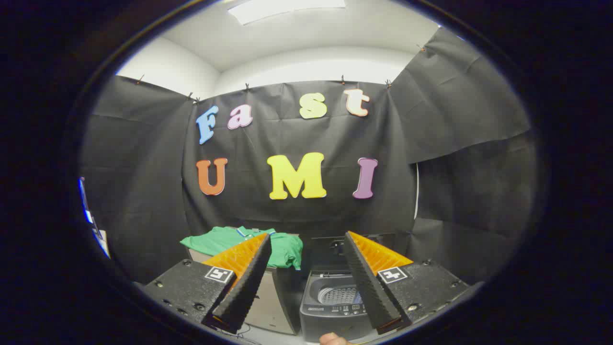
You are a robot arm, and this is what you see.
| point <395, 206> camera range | 890 millimeters |
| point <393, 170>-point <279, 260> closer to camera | point <279, 260> |
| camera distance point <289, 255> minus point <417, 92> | -209 millimeters |
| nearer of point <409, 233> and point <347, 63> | point <409, 233> |
